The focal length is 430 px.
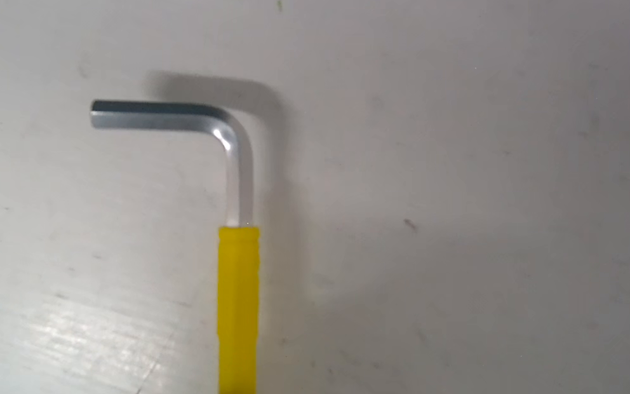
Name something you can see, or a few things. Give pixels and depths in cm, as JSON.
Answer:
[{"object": "yellow-sleeved hex key", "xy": [237, 307], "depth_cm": 8.8}]

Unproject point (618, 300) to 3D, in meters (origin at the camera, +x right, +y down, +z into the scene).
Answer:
(0.073, 0.024, 0.126)

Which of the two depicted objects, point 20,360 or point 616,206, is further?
point 616,206

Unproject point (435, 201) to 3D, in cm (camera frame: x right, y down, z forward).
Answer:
(2.9, 0.1, 11.8)

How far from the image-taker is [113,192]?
0.106 meters

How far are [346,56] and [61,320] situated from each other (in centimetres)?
10.0

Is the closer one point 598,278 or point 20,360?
point 20,360

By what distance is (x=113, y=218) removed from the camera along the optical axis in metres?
0.106

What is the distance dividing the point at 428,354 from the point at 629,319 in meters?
0.049

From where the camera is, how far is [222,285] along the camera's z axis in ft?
0.298

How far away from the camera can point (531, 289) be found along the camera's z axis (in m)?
0.122

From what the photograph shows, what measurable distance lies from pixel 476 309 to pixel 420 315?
0.014 metres

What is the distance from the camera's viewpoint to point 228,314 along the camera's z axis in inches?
3.46

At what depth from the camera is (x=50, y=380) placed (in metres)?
0.106

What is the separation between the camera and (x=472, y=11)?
116 millimetres

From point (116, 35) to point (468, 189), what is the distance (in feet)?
0.322

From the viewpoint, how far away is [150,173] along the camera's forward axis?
0.352 ft
